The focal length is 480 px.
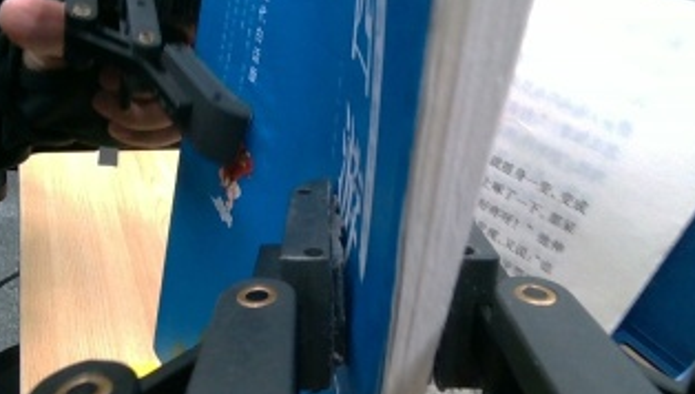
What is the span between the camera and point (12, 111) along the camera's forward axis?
251 mm

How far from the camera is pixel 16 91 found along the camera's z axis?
9.52 inches

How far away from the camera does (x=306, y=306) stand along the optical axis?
0.075m

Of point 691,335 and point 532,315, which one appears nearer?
point 532,315

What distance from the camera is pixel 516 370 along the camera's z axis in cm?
6.3

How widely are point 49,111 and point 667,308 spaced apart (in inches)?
20.45

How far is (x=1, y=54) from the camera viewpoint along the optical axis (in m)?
0.234

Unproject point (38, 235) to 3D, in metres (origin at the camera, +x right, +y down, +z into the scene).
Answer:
(-0.271, 0.034, 0.411)

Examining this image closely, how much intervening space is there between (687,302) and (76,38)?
0.510 m

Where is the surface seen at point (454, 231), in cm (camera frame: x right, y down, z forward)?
(1.3, 0.4, 6.1)

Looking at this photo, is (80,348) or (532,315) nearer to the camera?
(532,315)

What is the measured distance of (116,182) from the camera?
51.1 centimetres

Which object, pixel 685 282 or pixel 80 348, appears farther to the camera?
pixel 685 282

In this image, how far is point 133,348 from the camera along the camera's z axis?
0.338 meters

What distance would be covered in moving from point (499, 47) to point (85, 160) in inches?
22.60

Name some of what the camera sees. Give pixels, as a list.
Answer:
- blue cover (304, 85)

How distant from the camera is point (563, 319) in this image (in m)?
0.067
